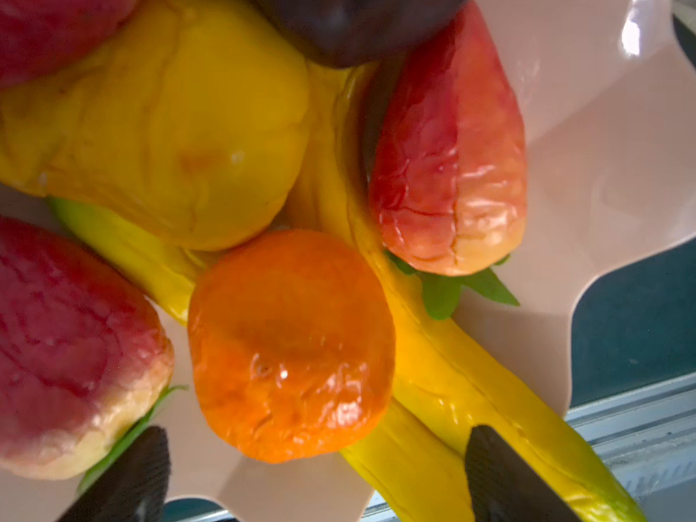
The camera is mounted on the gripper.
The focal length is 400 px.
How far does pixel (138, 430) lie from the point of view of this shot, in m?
0.113 m.
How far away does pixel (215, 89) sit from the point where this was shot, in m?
0.074 m.
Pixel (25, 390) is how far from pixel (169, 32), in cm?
8.5 cm.
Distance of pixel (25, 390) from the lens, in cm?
9.2 cm.
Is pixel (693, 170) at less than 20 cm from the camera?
Yep.
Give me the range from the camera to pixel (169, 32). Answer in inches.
2.8 in.
